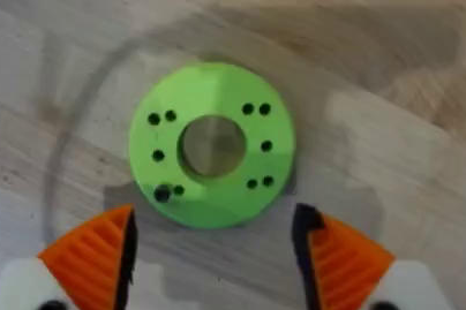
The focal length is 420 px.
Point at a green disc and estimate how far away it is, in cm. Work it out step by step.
Pixel: (210, 196)
Edge pixels: (129, 145), (294, 145)
Size in the image = 294 - 129 = 165 px
True size ≈ 8.6 cm
Depth = focal length * true size / size in the image = 420 * 8.6 / 165 = 21.9 cm
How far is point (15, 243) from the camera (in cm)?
25.4
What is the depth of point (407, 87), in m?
0.232
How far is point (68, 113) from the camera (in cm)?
23.2
